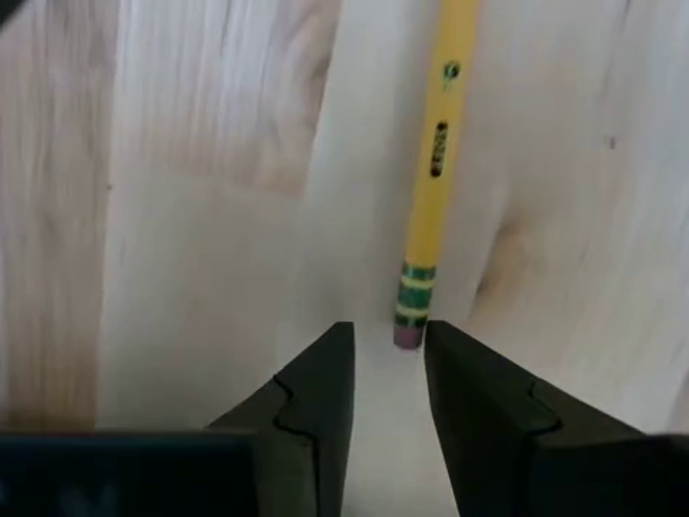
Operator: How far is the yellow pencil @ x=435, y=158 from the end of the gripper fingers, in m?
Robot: 0.043 m
